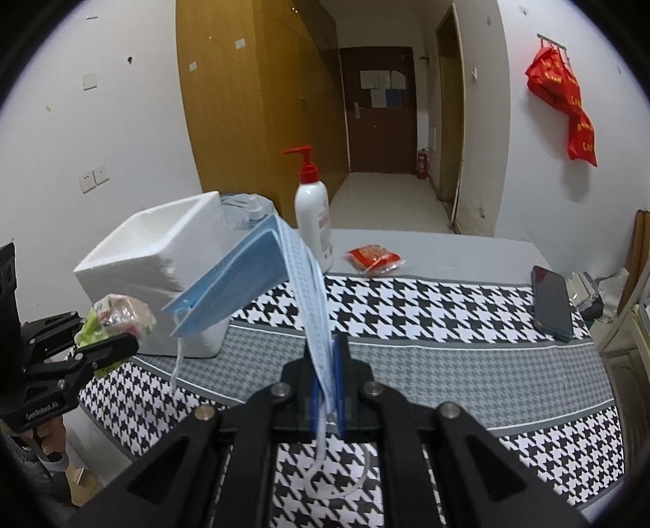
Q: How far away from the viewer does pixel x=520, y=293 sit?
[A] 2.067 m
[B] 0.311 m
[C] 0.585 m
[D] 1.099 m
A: [B]
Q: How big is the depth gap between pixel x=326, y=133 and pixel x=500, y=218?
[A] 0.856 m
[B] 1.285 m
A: [B]
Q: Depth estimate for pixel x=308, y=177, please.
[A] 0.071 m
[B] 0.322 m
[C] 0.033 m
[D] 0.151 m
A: [B]
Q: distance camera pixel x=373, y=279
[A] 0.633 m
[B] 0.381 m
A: [B]
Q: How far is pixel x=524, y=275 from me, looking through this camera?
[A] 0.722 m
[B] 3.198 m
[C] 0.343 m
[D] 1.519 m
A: [C]
